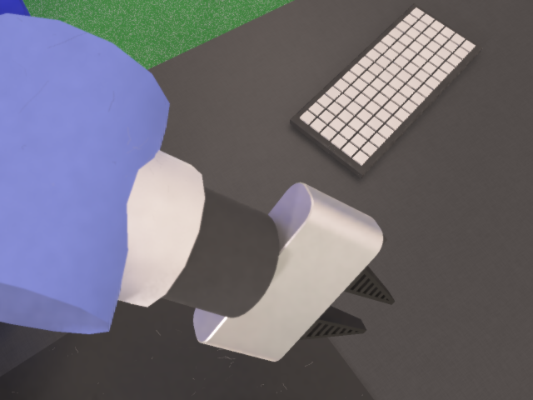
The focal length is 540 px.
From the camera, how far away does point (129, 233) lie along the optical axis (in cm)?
24.1

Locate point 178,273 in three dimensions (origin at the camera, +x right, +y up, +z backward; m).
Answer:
(-0.042, -0.035, -0.258)

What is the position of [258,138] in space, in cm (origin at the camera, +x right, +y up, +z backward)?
(-1.1, 8.6, -75.9)

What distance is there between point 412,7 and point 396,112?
20.4 centimetres

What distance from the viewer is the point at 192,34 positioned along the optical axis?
167.2 centimetres

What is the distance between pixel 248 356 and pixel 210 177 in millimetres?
243

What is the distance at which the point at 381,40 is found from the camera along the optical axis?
0.82m

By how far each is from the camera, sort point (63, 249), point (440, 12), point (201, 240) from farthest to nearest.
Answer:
1. point (440, 12)
2. point (201, 240)
3. point (63, 249)

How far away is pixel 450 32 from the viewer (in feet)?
2.72

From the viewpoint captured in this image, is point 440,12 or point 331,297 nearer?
point 331,297

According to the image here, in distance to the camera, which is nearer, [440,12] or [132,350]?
[132,350]

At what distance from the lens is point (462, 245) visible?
70.0 centimetres

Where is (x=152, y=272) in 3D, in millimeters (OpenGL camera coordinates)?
(-53, -34, -253)

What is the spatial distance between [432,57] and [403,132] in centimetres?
13.8

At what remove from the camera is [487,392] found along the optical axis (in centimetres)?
62.4

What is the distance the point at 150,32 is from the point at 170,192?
154.1 cm

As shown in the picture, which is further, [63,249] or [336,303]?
[336,303]

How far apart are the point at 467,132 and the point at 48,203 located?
68.7 cm

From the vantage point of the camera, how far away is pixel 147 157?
0.837 feet

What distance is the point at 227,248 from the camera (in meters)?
0.28

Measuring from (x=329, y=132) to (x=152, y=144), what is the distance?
1.679ft

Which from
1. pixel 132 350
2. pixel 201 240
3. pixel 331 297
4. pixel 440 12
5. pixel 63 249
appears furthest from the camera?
pixel 440 12

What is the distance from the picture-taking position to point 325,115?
2.488 ft
